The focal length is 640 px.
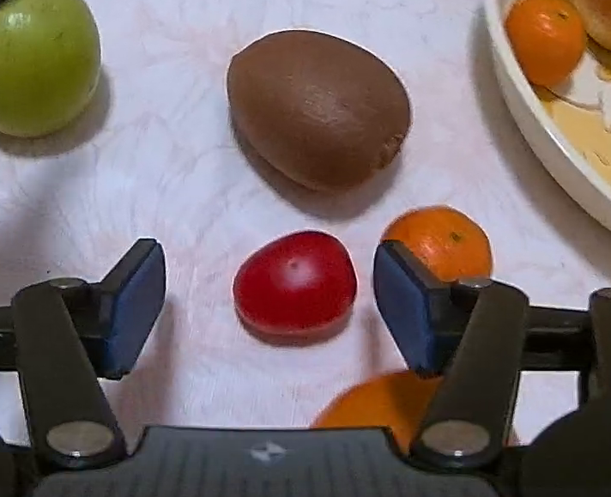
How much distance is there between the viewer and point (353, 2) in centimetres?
26.2

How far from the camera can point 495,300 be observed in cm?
9.6

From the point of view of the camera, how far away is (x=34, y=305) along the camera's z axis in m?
0.09

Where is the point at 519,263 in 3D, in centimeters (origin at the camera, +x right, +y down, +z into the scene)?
(7.6, 0.8, 22.2)

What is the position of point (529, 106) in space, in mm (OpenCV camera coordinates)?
(78, -46, 209)

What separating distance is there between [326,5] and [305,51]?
73mm

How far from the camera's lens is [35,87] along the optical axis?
179 mm

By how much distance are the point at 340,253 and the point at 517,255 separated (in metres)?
0.08

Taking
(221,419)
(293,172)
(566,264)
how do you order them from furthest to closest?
(566,264) > (293,172) > (221,419)

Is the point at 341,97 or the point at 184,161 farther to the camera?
the point at 184,161

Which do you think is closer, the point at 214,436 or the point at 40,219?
the point at 214,436

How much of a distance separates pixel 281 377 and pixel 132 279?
81 mm

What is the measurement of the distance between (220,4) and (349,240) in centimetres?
11.3

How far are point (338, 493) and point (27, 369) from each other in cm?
4.2

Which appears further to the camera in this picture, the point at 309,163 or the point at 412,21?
the point at 412,21

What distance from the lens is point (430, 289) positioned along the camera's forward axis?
4.36 inches

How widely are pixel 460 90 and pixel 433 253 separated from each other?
3.80 inches

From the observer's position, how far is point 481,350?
83mm

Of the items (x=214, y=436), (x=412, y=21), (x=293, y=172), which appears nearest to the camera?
(x=214, y=436)

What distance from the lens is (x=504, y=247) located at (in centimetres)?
22.4

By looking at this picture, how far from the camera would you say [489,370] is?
0.08m

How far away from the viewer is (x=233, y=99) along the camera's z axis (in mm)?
204

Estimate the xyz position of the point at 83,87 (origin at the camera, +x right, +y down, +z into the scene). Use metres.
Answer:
(-0.071, -0.049, 0.191)
